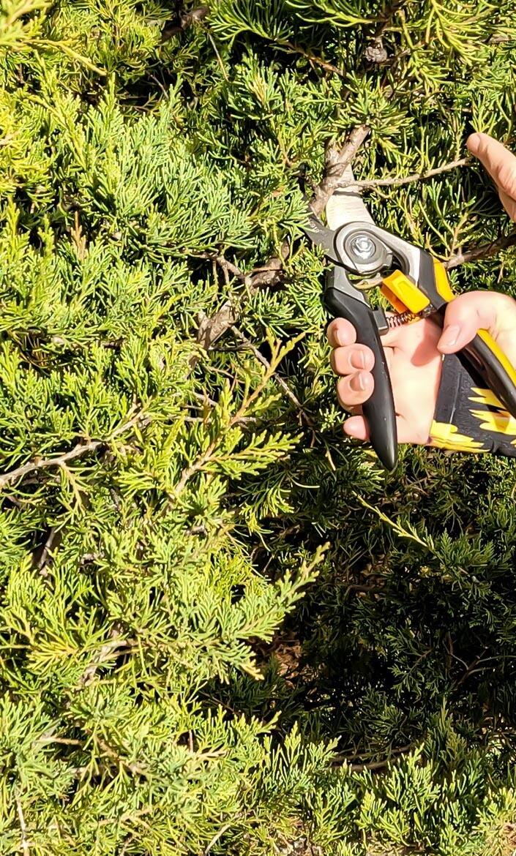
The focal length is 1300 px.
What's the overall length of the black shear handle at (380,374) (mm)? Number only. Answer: 120
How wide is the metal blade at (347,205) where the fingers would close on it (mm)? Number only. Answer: 27
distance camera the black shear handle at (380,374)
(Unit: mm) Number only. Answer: 847
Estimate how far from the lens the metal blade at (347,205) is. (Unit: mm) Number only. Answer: 904
